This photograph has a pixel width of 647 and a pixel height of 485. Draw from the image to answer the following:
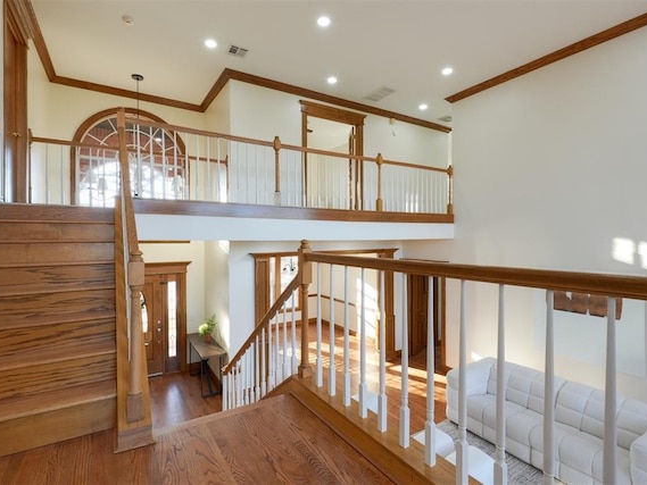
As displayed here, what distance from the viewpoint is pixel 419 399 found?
5067 millimetres

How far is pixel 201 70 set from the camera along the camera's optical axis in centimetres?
515

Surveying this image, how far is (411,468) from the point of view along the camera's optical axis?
4.46 ft

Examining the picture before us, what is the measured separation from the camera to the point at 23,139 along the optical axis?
3.84 metres

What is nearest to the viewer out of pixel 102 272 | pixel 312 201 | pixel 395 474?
pixel 395 474

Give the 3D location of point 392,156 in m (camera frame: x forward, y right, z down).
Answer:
(6.83, 1.40, -1.75)

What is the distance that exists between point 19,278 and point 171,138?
4.38m

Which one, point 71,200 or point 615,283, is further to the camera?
point 71,200

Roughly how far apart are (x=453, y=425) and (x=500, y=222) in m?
3.04

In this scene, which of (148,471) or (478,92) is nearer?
(148,471)

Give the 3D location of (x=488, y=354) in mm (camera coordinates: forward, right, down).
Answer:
(5494, 2664, 1823)

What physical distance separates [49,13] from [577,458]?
7.31 meters

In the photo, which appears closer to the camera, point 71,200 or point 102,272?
point 102,272

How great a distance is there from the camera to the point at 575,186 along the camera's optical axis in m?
4.49

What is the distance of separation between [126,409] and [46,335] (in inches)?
32.6

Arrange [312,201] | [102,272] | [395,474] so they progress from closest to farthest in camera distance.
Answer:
[395,474], [102,272], [312,201]

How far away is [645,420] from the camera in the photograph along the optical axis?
10.8ft

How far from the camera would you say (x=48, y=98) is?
513 centimetres

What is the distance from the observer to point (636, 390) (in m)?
3.92

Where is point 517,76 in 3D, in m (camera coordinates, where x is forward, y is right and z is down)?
(5.10, 2.91, -2.49)

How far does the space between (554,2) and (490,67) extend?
52.8 inches

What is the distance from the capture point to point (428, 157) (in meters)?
7.40

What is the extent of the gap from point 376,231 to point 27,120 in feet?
15.3
